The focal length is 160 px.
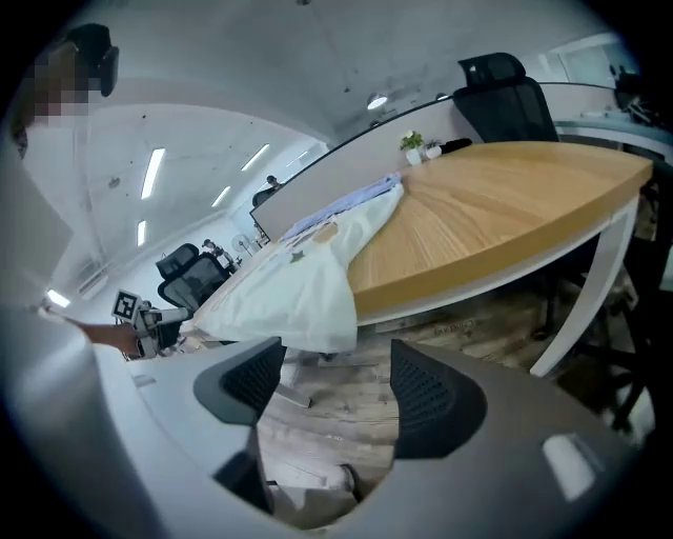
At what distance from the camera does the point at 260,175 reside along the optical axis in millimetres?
5025

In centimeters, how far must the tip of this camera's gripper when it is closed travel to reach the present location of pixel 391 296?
5.7

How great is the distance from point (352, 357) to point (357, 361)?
0.04 metres

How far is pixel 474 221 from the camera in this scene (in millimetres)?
108

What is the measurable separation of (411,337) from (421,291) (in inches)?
35.13

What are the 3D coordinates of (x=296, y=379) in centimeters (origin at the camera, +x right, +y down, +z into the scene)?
(-27.3, 78.7, 91.5)

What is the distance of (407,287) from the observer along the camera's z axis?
0.11 metres

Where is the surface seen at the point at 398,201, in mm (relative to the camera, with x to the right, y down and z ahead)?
(102, -102, 246)

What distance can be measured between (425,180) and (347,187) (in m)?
0.57

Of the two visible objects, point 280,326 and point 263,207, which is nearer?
point 280,326

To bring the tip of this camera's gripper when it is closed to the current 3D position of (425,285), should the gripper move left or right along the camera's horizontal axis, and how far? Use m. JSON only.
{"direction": "right", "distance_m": 0.072}

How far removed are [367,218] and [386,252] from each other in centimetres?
8.7

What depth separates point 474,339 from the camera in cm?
59.5

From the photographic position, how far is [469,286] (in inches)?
4.03

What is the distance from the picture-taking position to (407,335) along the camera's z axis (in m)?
0.84

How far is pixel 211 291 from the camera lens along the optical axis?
95.5cm

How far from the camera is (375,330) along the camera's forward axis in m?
0.99

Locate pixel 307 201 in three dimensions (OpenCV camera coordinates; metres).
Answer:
(-0.169, -0.357, 0.886)

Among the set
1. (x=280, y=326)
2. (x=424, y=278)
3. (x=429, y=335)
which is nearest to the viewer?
(x=424, y=278)

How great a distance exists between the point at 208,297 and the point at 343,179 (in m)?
1.15

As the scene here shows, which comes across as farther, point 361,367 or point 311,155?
point 311,155

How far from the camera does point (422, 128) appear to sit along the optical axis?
0.57 meters

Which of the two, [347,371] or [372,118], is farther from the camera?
[372,118]

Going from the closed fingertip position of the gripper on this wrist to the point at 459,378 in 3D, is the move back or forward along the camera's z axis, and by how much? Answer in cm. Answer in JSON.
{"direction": "back", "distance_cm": 6.5}

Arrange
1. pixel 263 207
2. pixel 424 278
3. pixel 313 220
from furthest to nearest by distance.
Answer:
pixel 263 207
pixel 313 220
pixel 424 278

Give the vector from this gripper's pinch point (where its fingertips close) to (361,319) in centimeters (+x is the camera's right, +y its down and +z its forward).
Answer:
(2.9, -0.3, 2.9)

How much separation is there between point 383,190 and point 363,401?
0.89 metres
